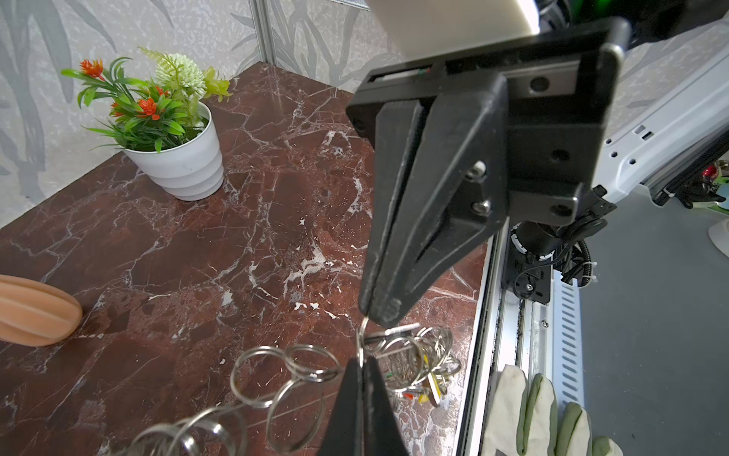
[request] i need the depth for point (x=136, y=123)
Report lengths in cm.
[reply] about 32.1 centimetres
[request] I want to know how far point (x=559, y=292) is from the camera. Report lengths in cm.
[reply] about 40.8 centimetres
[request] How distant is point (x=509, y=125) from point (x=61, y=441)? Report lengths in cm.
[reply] about 47.8 centimetres
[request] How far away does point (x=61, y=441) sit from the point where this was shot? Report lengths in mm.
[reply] about 267 millimetres
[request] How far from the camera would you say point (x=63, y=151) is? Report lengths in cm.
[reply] about 44.7 centimetres
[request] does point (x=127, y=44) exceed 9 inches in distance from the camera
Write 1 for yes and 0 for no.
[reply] 1
